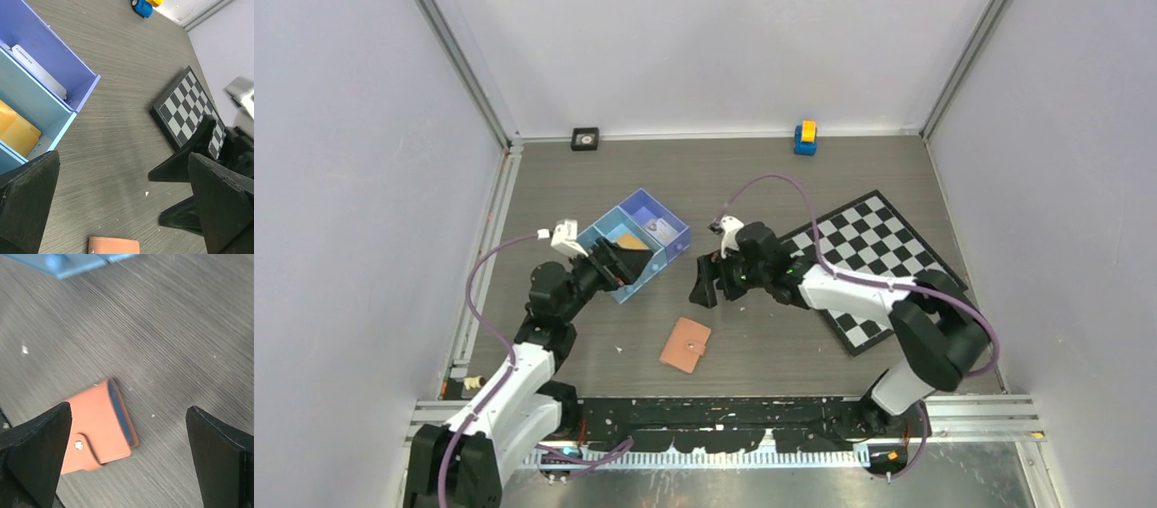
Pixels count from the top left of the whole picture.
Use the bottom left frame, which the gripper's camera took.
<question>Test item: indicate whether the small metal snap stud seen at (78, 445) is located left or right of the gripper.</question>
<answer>Left</answer>
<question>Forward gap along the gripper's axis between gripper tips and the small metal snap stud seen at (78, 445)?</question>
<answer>Around 17 millimeters</answer>
